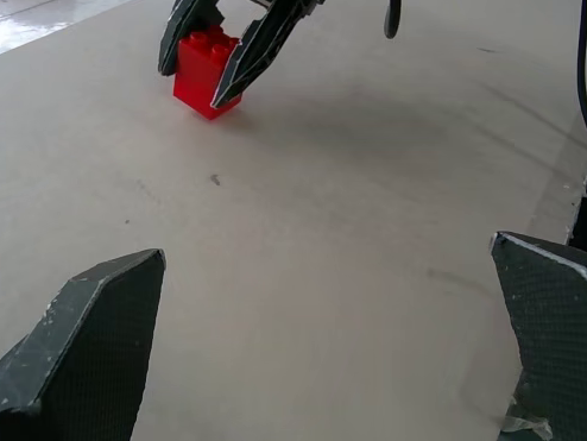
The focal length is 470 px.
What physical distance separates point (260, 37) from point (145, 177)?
0.098 m

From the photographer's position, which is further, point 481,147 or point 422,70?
point 422,70

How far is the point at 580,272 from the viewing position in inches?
2.87

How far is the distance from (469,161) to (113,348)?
0.878 feet

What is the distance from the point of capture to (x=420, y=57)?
0.371 metres

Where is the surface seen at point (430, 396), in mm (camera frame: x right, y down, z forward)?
(56, 72, 189)

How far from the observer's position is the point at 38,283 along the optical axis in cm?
19.8

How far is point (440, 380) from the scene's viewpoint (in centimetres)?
19.4

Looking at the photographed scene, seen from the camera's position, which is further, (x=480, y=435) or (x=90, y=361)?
(x=480, y=435)

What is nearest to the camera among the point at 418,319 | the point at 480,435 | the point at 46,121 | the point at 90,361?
the point at 90,361

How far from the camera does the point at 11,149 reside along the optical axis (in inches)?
9.72

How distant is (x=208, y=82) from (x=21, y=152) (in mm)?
108

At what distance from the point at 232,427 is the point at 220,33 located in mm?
213

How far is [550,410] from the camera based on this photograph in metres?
0.080

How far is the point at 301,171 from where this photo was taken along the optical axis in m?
0.267

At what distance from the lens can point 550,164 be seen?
303mm

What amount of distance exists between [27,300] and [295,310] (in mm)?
113

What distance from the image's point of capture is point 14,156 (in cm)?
24.4

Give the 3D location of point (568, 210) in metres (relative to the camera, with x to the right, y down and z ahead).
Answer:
(0.161, -0.005, 0.274)

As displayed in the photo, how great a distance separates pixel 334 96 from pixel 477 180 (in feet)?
0.353

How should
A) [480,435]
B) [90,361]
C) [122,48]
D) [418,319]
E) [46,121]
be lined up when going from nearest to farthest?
[90,361] < [480,435] < [418,319] < [46,121] < [122,48]

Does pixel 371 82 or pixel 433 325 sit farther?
pixel 371 82

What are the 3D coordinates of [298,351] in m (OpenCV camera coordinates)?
(0.002, 0.055, 0.194)
